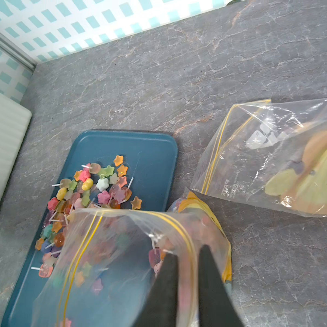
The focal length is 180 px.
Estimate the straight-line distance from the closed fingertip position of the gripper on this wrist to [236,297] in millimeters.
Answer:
192

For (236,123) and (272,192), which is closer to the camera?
(272,192)

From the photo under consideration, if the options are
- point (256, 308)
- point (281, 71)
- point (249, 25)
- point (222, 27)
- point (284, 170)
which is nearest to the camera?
point (256, 308)

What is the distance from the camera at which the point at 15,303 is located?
1.239ft

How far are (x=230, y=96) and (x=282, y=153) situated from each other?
0.135 meters

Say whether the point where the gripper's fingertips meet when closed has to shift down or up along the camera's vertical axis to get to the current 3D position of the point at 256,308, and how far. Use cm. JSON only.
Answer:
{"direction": "down", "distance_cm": 11.7}

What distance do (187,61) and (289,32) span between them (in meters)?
0.205

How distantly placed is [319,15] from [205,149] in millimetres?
314

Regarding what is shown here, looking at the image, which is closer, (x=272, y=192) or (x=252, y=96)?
(x=272, y=192)

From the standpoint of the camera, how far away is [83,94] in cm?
52.9

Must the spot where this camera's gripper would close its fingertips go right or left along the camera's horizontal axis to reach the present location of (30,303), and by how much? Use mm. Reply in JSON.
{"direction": "left", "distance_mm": 244}

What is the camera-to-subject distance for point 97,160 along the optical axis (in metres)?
0.413

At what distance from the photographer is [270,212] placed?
0.240 m

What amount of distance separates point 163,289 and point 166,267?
0.035 ft

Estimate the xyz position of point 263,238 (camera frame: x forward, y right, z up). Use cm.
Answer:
(23.4, 13.6, -9.4)

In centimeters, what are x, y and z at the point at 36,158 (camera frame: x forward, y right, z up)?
(51.7, -32.1, 1.2)

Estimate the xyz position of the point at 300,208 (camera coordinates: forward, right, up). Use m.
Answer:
(0.223, 0.182, -0.055)

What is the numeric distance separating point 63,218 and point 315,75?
50.9 cm

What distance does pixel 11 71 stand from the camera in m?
0.733

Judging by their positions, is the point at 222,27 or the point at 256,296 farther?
the point at 222,27

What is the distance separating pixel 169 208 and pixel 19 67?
815mm

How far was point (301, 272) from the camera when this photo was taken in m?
0.205

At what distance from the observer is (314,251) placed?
0.205 metres

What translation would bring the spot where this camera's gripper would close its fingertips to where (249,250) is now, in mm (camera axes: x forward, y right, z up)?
(142, 104, -61)

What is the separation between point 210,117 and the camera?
330mm

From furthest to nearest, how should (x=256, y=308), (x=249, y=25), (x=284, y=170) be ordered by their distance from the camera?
(x=249, y=25)
(x=284, y=170)
(x=256, y=308)

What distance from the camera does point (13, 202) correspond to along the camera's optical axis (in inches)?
19.58
